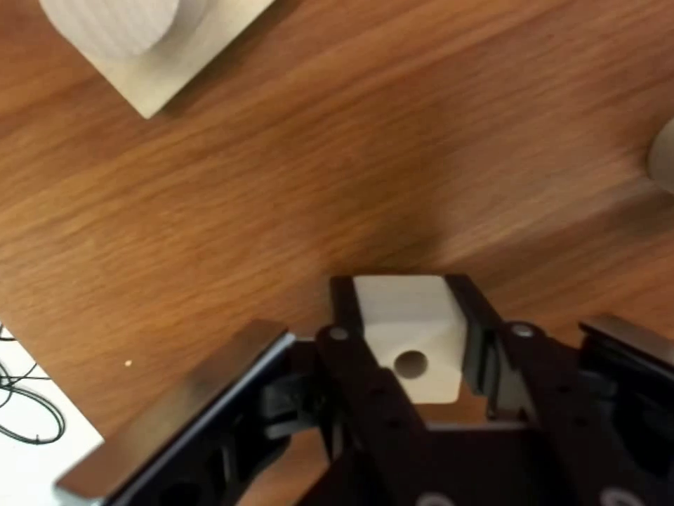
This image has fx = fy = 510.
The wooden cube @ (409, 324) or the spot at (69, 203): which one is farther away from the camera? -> The spot at (69, 203).
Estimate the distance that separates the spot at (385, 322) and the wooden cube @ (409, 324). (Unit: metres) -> 0.009 meters.
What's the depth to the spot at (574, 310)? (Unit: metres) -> 0.194 meters.
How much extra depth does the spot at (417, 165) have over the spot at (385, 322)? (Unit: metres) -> 0.039 meters.
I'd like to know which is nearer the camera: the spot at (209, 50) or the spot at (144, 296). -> The spot at (209, 50).
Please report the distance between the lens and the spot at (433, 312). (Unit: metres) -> 0.144 meters.
